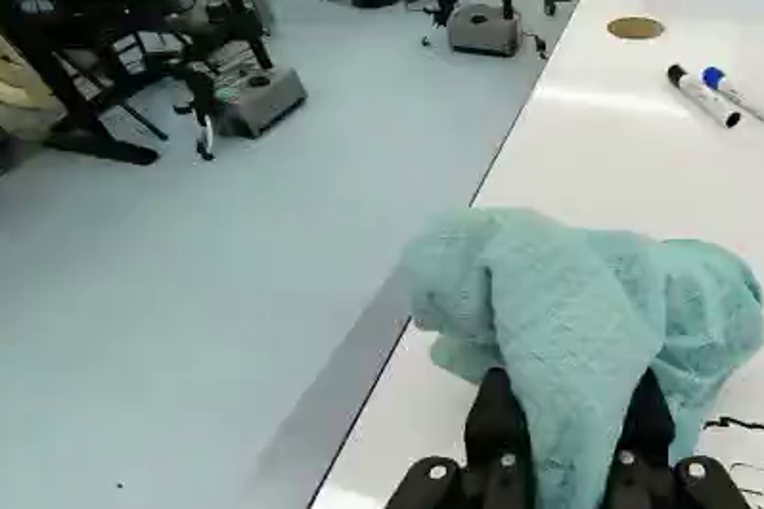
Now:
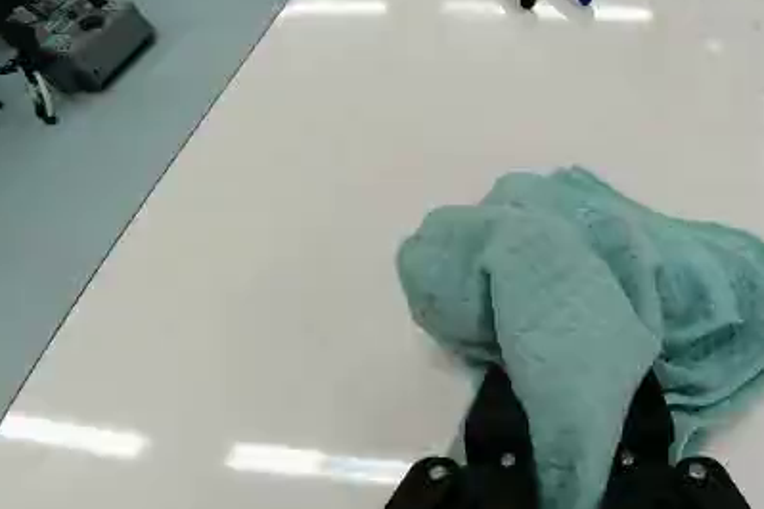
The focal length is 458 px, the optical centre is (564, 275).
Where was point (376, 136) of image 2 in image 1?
[626, 224]
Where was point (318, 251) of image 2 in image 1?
hidden
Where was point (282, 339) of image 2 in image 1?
hidden
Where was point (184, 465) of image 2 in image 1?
hidden
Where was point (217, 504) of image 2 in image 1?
out of view
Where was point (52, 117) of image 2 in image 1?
[210, 154]
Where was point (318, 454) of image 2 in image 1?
hidden
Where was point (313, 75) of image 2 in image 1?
[561, 166]
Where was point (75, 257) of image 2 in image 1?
[212, 277]
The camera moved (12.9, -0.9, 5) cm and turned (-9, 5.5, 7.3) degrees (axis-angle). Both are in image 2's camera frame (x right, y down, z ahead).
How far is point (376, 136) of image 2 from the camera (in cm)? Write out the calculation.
Match in image 1: (626, 224)
Lens distortion: small
Without the rotation = (626, 224) rotated by (9, -5.5, -7.3) degrees = (571, 145)
Parallax in x = 571 - 376 = 195 px
Pixels from centre = 571 - 564 = 7 px
Depth = (focal length · move right - pixels from centre · move ahead) / parallax = (458 · 12.9 - 7 · 5) / 195 = (5908.2 - 35) / 195 = 5873.2 / 195 = 30.1 cm
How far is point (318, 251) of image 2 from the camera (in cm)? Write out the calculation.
Match in image 1: hidden, so can't triangulate
Depth ≈ 24.9 cm
